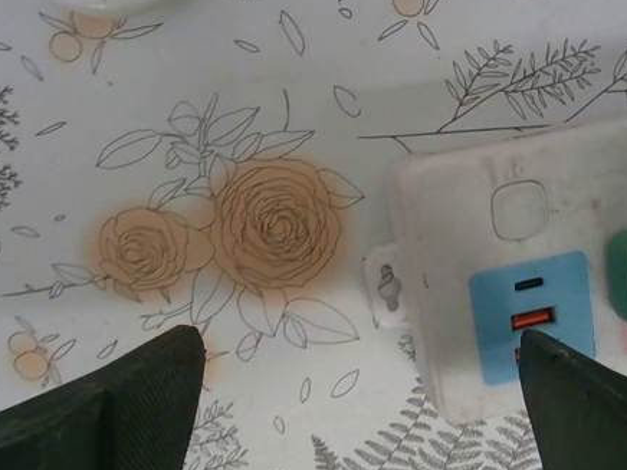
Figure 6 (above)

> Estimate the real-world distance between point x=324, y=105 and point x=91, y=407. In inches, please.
4.4
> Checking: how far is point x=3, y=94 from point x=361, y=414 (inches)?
5.8
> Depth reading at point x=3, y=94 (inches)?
6.7
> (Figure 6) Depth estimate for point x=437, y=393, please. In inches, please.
6.2
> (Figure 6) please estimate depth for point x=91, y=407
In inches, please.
3.6
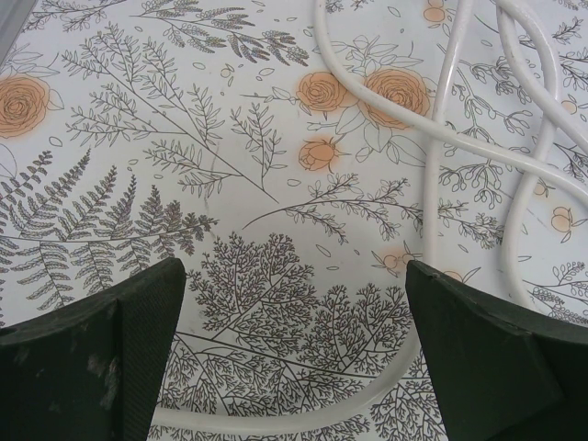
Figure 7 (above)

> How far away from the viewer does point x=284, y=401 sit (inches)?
6.3
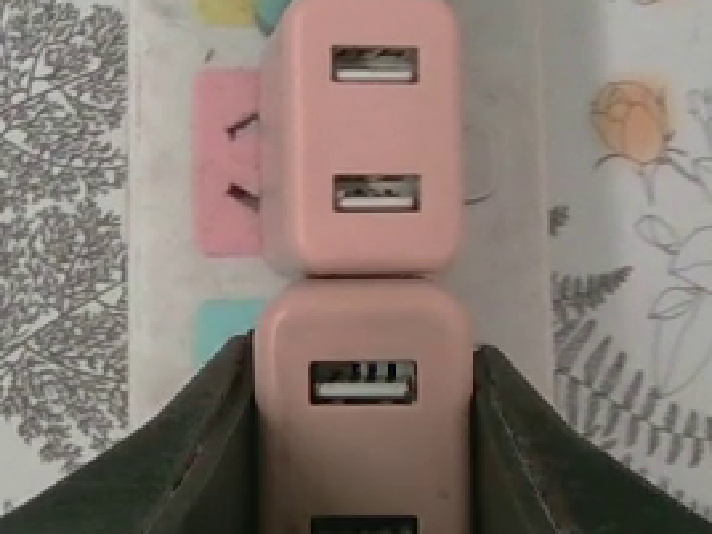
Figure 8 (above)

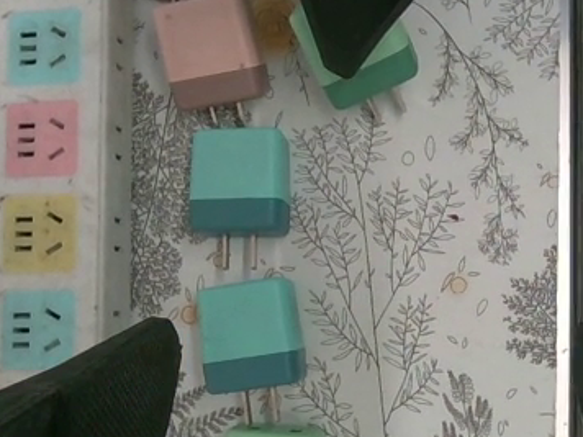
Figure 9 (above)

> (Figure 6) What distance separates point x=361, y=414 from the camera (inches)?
7.4
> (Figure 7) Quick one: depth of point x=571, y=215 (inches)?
7.2
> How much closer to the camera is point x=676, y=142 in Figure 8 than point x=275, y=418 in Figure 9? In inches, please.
2.2
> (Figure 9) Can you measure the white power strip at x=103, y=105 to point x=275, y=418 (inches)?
6.3
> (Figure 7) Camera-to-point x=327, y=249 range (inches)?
7.1
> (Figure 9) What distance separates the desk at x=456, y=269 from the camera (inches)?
11.2
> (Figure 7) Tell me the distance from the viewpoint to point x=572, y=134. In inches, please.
7.6
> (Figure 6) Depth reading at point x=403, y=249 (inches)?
6.4
